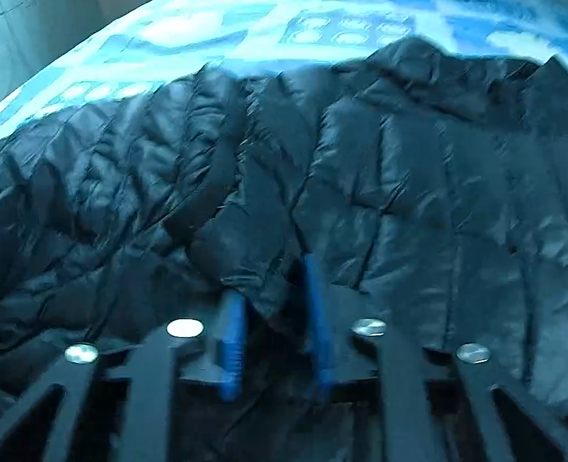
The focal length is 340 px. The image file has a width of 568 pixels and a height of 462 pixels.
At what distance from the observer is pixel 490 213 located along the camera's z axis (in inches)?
6.21

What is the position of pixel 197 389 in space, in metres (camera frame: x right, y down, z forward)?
(-0.019, 0.036, 0.069)

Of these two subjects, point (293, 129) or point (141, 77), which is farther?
point (141, 77)

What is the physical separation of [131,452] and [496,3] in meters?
0.677

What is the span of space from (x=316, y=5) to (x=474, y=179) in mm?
373

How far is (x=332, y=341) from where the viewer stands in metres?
0.081

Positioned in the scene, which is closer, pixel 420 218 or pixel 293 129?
pixel 420 218

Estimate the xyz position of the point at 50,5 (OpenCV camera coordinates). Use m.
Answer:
(-1.403, -1.267, 1.324)

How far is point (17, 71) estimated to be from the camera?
1.297 metres

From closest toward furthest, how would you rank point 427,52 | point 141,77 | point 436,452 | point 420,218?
point 436,452
point 420,218
point 427,52
point 141,77

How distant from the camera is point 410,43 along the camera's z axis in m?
0.229

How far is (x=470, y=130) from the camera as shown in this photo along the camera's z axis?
188 mm

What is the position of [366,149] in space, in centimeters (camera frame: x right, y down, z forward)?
(4.7, -4.5, 18.4)

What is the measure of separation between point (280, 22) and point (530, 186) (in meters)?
0.341

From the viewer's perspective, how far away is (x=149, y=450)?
46 mm

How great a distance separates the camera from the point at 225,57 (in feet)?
1.008

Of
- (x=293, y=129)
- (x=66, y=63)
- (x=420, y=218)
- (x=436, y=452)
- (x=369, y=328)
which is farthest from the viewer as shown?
(x=66, y=63)

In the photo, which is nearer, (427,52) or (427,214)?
(427,214)

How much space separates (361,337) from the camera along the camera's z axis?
0.079 meters

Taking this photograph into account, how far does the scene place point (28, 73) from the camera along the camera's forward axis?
4.511 ft

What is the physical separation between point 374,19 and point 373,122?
25.3cm

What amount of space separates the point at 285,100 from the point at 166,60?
20.3 cm

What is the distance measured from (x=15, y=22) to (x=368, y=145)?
2084 millimetres
